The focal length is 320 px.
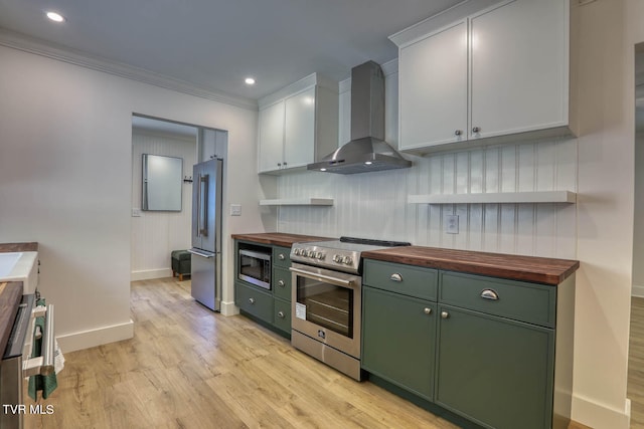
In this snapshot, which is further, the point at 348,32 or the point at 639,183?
the point at 639,183

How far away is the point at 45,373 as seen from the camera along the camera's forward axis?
0.85 metres

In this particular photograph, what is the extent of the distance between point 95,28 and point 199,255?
2475 millimetres

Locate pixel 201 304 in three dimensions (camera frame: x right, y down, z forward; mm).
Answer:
(-1498, 1128, 4043)

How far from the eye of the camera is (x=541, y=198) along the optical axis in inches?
72.4

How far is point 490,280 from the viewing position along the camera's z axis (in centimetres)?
164

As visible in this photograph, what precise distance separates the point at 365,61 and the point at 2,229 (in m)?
3.14

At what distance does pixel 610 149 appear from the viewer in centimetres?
179

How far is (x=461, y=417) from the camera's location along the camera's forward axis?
1818 millimetres

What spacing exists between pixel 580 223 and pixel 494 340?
0.89 metres

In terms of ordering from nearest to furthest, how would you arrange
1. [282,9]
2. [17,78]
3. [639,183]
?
[282,9] → [17,78] → [639,183]

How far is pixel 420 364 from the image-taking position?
1.92m

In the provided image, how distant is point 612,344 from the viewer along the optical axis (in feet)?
5.85

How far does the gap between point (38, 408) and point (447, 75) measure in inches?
124

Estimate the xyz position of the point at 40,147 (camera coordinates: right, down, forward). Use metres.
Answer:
(-2.21, -0.53, 2.55)

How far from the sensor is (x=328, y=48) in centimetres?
260

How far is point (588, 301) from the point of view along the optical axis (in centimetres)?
185

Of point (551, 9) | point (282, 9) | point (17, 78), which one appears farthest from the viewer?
point (17, 78)

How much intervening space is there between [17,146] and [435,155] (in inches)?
126

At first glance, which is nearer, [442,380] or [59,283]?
[442,380]

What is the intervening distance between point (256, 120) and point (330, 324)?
8.48 ft

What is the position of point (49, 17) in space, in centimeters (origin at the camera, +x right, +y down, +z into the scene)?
(-185, -134, 220)
